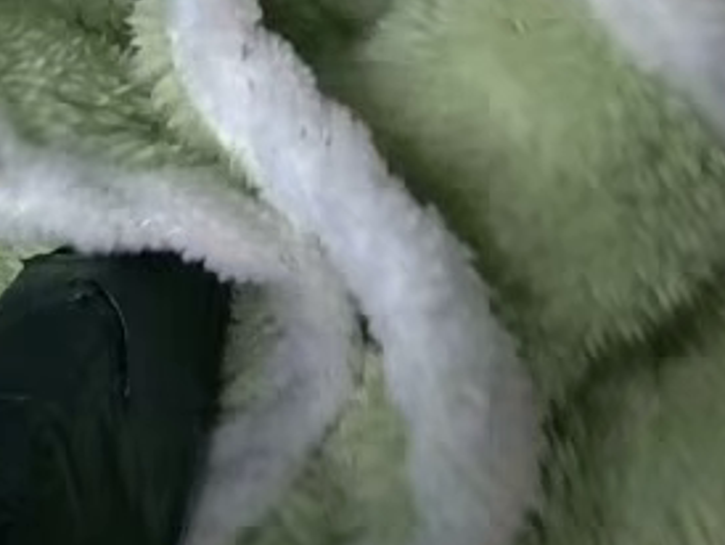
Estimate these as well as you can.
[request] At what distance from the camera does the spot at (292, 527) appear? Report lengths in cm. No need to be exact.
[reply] Somewhere near 8 centimetres.
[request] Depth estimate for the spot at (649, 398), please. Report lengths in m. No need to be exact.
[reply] Somewhere near 0.08 metres.
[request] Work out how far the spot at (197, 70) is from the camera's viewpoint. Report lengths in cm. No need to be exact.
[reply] Roughly 8 centimetres from the viewpoint.
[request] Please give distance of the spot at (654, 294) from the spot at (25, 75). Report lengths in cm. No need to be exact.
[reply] About 5 centimetres apart.
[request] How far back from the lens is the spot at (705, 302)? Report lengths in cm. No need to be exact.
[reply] Around 8 centimetres.
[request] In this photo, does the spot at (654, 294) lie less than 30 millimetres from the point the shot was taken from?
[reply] No.
